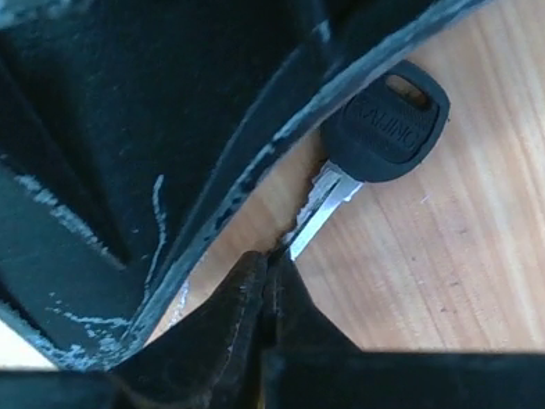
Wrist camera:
**Question:** Nearer to camera: the spot at pixel (82,53), or the spot at pixel (523,204)?
[A] the spot at pixel (523,204)
[B] the spot at pixel (82,53)
**Answer:** B

